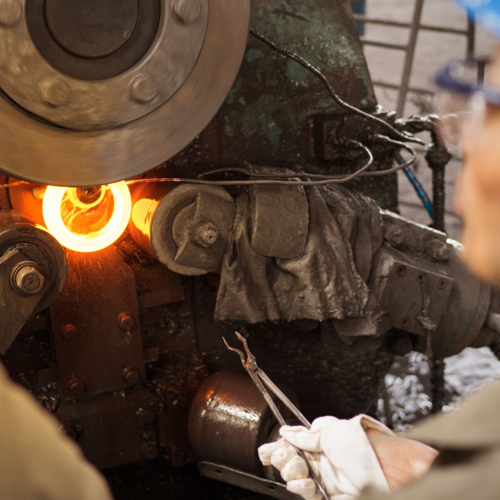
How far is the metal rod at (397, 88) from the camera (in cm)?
485.9
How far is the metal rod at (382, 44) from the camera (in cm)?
448.8
